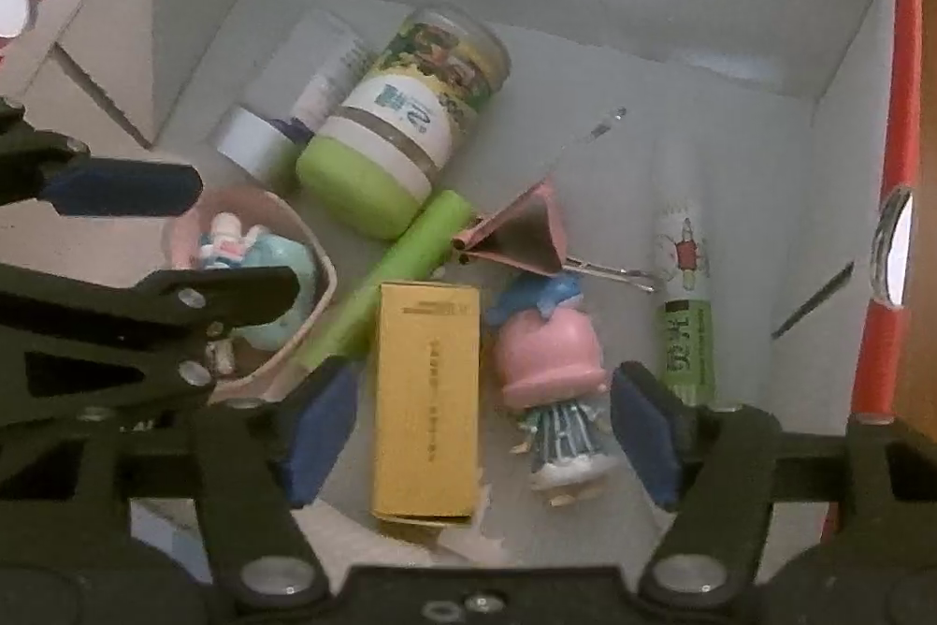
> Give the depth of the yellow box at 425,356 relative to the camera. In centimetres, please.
20.2 centimetres
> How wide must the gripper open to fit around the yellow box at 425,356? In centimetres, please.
3.0 centimetres
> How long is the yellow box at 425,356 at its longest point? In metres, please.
0.072 metres
